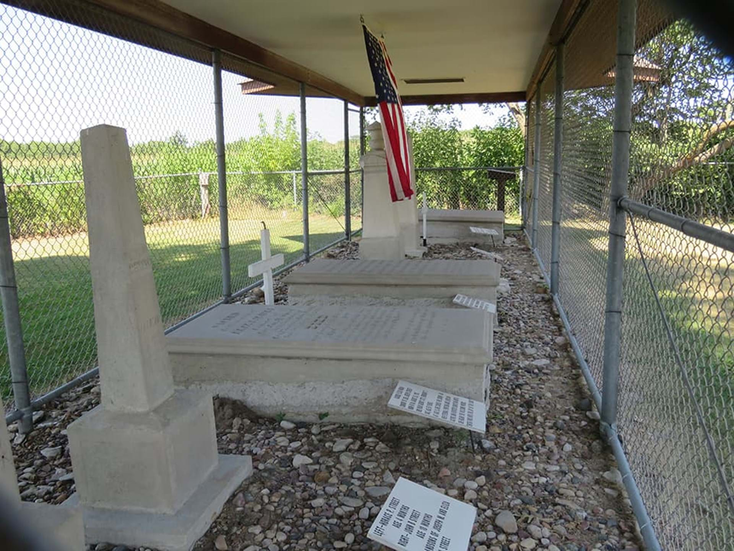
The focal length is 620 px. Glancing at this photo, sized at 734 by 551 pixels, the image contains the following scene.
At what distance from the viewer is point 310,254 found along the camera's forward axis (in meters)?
9.79

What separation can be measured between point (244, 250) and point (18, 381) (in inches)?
287

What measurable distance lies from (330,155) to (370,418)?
1248cm

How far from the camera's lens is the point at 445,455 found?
3262 millimetres

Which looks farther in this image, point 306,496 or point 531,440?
point 531,440

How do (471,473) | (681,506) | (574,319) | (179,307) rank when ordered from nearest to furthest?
(681,506) → (471,473) → (574,319) → (179,307)

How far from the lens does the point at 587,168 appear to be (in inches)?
186

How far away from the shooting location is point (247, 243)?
39.0 ft

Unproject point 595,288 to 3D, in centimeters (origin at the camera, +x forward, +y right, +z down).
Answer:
(439, 163, 9)

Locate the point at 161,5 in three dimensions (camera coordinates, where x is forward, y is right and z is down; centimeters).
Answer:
(515, -172, -225)

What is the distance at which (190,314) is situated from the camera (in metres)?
6.35

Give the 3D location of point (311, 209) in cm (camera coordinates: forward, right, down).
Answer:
(1475, -132, -159)

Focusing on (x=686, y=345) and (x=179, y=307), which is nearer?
(x=686, y=345)

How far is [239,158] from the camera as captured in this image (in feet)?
30.3

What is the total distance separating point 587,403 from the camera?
387 cm

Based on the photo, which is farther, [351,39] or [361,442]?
[351,39]

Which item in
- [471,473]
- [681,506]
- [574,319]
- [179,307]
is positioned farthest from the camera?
[179,307]

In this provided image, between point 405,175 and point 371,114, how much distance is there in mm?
7325

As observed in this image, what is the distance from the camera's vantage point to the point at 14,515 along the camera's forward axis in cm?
117

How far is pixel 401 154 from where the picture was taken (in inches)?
264

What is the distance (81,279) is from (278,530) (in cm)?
622

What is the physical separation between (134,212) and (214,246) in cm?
865

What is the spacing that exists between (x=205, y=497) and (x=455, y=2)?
4.63m
